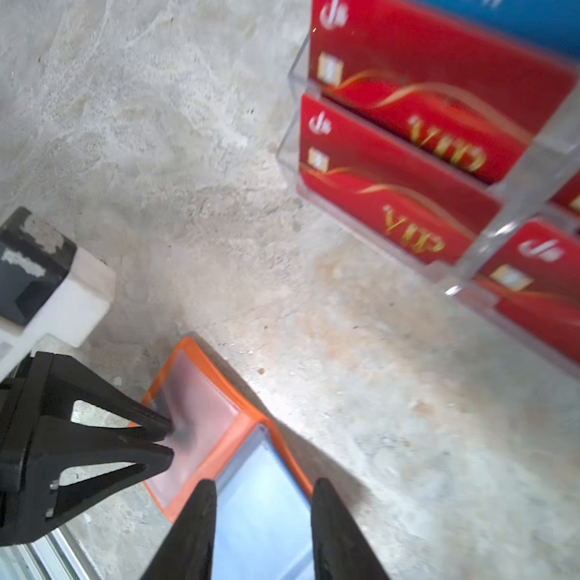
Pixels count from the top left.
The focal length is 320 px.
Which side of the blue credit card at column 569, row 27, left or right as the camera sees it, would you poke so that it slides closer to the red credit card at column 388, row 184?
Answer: Right.
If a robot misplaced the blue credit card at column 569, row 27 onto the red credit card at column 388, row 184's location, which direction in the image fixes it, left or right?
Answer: Right.
